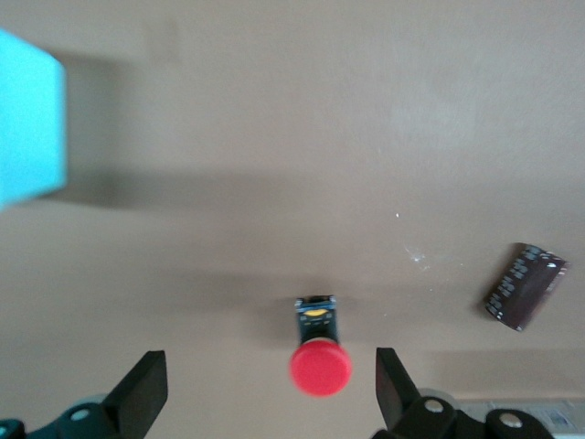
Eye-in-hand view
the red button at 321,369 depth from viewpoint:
21.8 centimetres
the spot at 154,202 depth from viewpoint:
27.4 centimetres
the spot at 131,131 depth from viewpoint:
26.2 centimetres
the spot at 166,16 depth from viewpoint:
24.4 centimetres
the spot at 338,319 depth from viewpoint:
29.2 centimetres
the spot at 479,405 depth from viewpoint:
29.8 centimetres
